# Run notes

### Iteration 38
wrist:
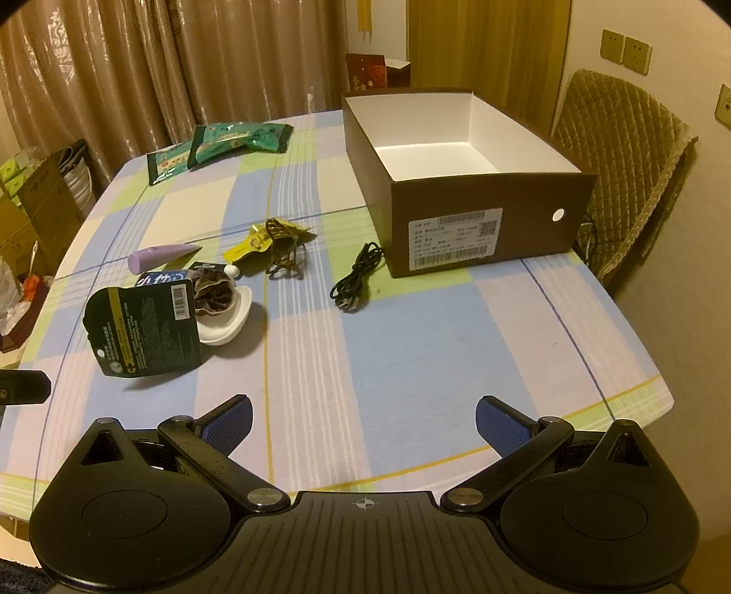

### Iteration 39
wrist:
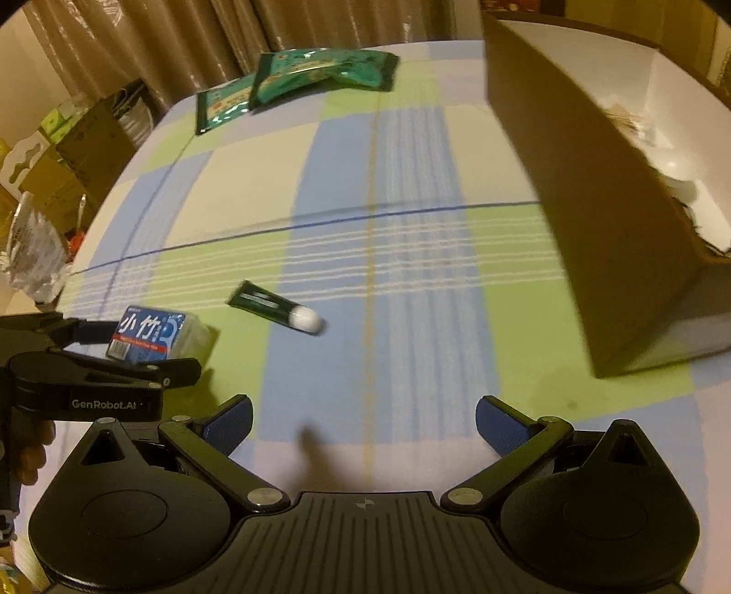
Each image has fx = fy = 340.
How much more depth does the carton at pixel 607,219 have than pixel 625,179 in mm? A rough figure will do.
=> The carton at pixel 607,219 sits 25 millimeters further back.
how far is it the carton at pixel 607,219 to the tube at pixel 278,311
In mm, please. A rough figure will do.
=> Around 204 millimeters.
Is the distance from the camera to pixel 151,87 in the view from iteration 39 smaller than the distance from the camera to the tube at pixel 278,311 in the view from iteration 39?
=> No
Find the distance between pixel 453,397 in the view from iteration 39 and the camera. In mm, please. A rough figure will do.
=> I'd say 184 millimeters.
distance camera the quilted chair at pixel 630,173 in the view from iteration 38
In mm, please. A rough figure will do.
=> The camera is 563 millimeters from the quilted chair at pixel 630,173 in the view from iteration 38.
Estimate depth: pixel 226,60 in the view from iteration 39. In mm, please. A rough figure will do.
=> 1049 millimeters from the camera.
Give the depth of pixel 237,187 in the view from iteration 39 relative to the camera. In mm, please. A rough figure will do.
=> The camera is 322 millimeters from pixel 237,187 in the view from iteration 39.
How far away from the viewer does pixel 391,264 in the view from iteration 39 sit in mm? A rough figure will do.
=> 238 millimeters from the camera.
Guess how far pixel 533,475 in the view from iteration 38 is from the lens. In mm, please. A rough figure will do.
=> About 64 millimeters.
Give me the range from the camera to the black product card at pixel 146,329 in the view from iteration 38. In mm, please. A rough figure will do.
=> Approximately 257 millimeters.
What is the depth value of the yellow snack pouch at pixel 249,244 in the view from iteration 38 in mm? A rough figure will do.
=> Around 407 millimeters.
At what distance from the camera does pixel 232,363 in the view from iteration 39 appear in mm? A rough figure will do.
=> Close to 222 millimeters.
